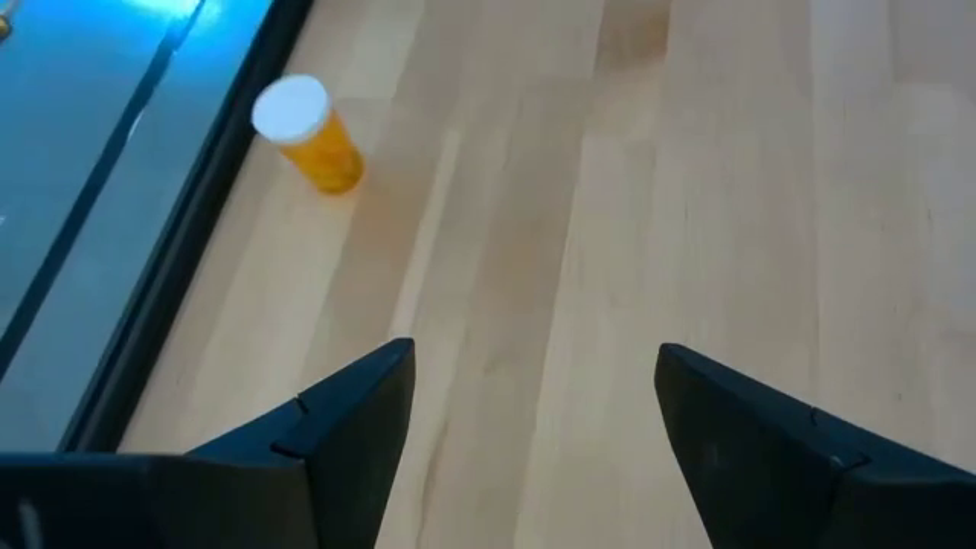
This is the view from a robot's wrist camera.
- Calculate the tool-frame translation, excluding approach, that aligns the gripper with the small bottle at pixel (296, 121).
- left: 12.2 centimeters, up: 4.4 centimeters
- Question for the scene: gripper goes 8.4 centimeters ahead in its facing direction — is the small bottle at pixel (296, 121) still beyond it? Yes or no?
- yes
